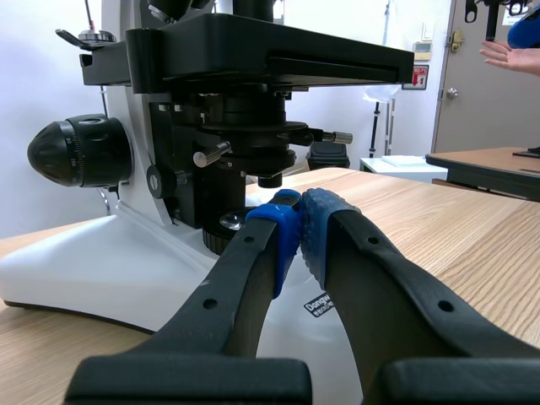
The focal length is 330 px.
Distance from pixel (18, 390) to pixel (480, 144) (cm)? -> 317.7cm
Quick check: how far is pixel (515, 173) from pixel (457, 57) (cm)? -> 243.2cm
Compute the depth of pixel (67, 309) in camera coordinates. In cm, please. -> 24.1cm
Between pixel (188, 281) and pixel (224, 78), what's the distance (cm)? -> 11.7cm
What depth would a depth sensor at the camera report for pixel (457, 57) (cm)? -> 270.3cm
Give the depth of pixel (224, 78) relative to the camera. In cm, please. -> 13.1cm
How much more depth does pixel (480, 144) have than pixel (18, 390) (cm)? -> 250.4cm
